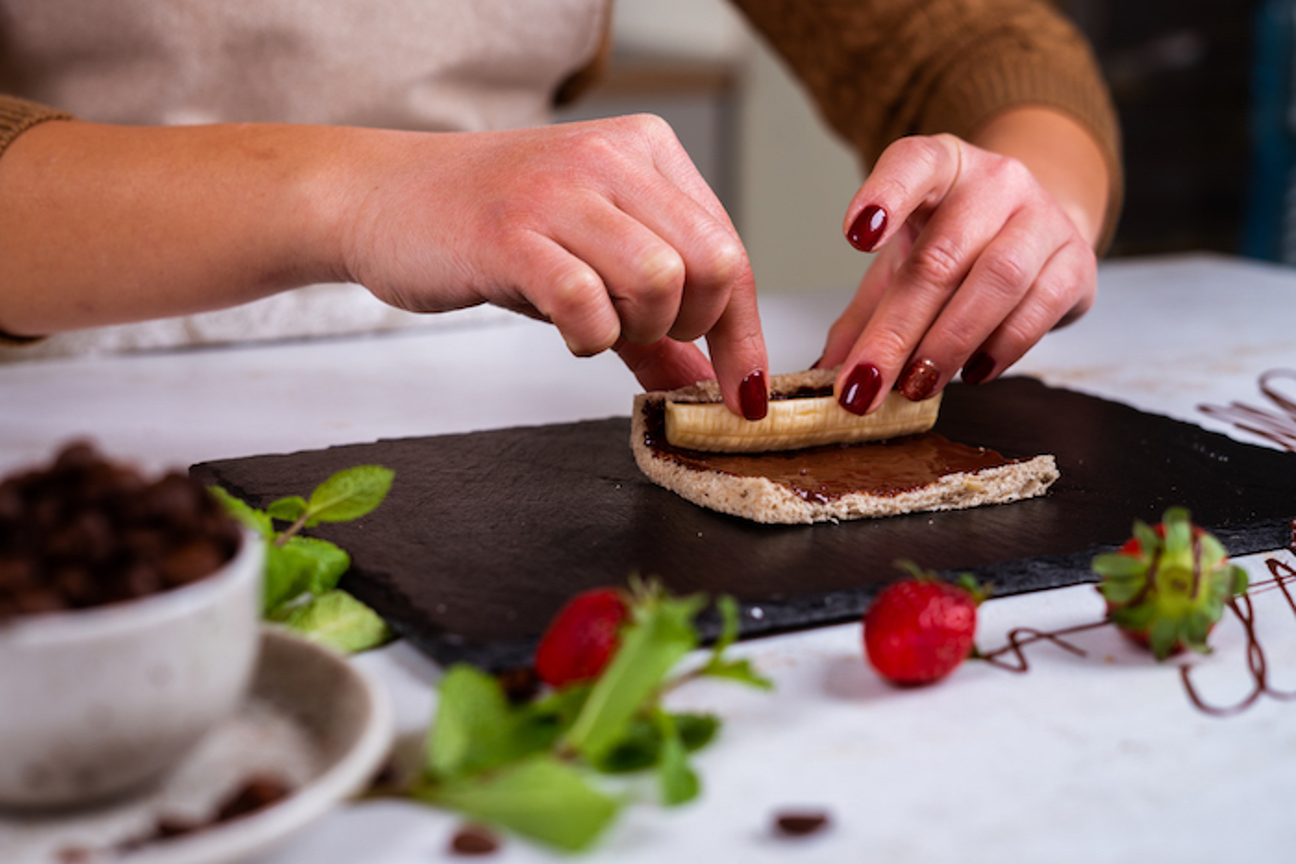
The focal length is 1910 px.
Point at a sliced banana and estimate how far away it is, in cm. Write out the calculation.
Pixel: (795, 424)
Edges: (667, 430), (935, 417)
Size in the image = √((935 − 667)² + (430 − 417)²) = 268 px
Actual size ≈ 8.3 cm
Distance from the camera = focal length × actual size / size in the image = 1910 × 8.3 / 268 = 59.2 cm
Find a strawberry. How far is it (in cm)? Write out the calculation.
Pixel: (1169, 585)
Edges: (1121, 628), (1219, 541)
Size in the image = √((1219 − 1121)² + (628 − 541)²) = 131 px
Actual size ≈ 3.1 cm
Distance from the camera = focal length × actual size / size in the image = 1910 × 3.1 / 131 = 45.2 cm
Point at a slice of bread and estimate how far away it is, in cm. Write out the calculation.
Pixel: (800, 504)
Edges: (630, 444), (1041, 493)
Size in the image = √((1041 − 630)² + (493 − 444)²) = 414 px
Actual size ≈ 12.1 cm
Distance from the camera = focal length × actual size / size in the image = 1910 × 12.1 / 414 = 55.8 cm
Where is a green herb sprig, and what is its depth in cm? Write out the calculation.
Pixel: (578, 729)
Edges: (430, 803), (745, 659)
Size in the image = √((745 − 430)² + (803 − 659)²) = 346 px
Actual size ≈ 7.1 cm
Distance from the camera = focal length × actual size / size in the image = 1910 × 7.1 / 346 = 39.2 cm
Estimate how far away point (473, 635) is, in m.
0.45
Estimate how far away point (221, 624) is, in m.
0.38
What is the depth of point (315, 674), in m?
0.42
